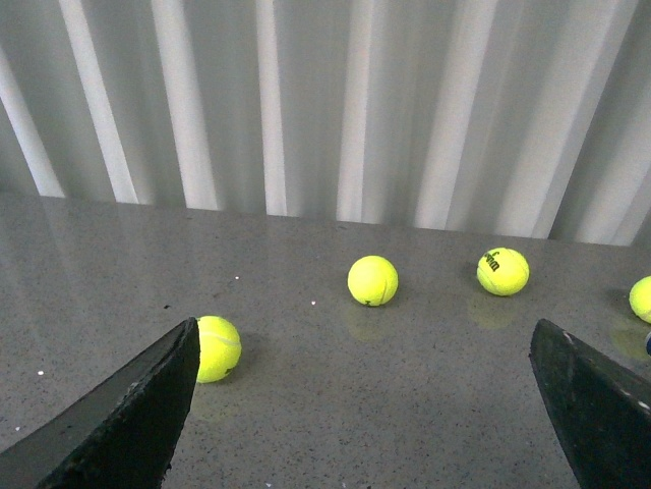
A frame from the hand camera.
Q: Range to point column 566, row 96? Answer in a sentence.
A: Point column 566, row 96 is at a depth of 61.8 cm.
Q: camera to point column 334, row 468 distance pls
Answer in a sentence.
A: Point column 334, row 468 sits 35.4 cm from the camera.
Q: point column 24, row 289 further than 100 cm from cam
A: No.
Q: distance point column 499, row 424 and point column 334, row 468
Answer in a sentence.
A: A straight line from point column 499, row 424 to point column 334, row 468 would be 17.4 cm long.
Q: Checking: how far is point column 104, row 304 from my camera right now? Answer in a sentence.
A: The image puts point column 104, row 304 at a depth of 52.9 cm.
Q: Tell me how far into the scene point column 287, row 275 sits, measured from the camera. Answer in a sentence.
A: The distance from the camera to point column 287, row 275 comes out to 60.4 cm.
Q: How much distance separates the camera from point column 499, row 424? Answer in a sentence.
A: By my estimate, point column 499, row 424 is 40.2 cm from the camera.
Q: Let me know the depth of point column 408, row 317. Answer in a sentence.
A: The image puts point column 408, row 317 at a depth of 53.8 cm.
